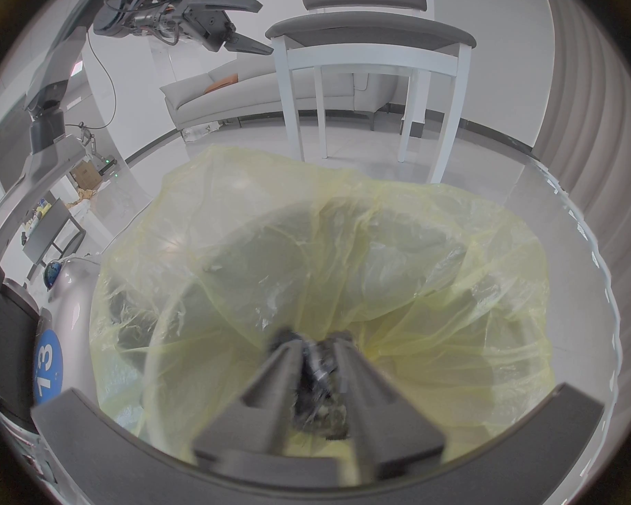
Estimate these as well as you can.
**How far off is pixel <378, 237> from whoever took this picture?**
130 millimetres

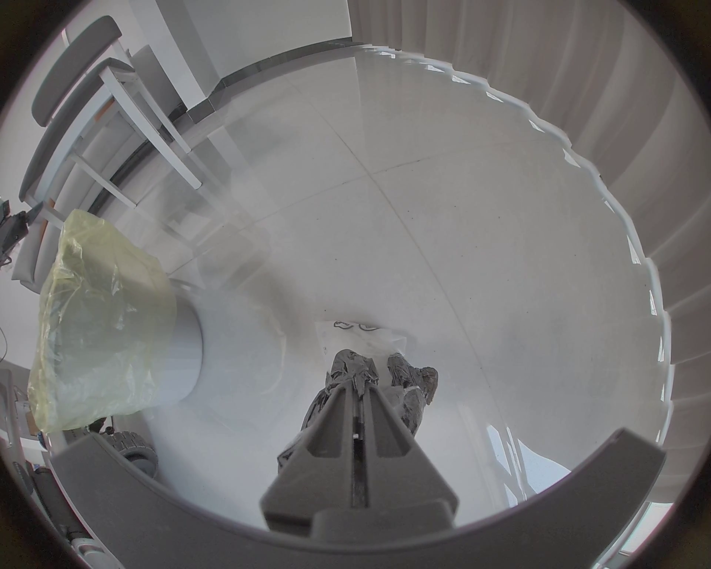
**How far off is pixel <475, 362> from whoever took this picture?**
217 millimetres

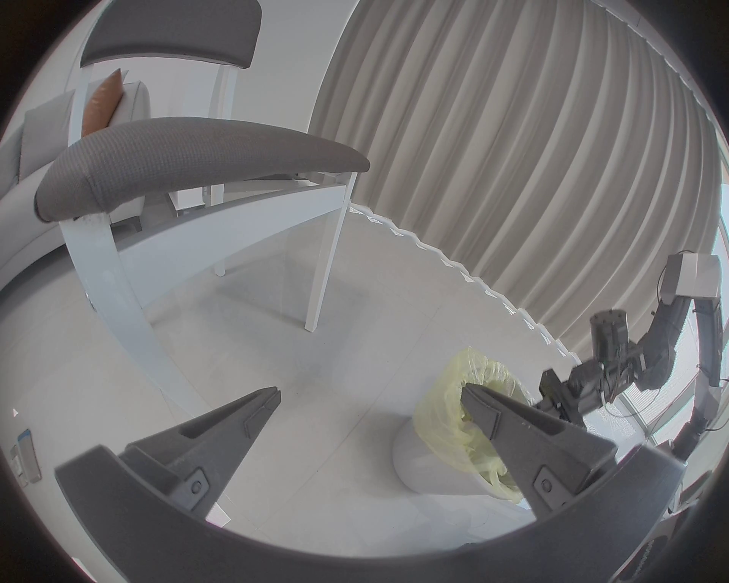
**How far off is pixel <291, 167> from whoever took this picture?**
131 millimetres

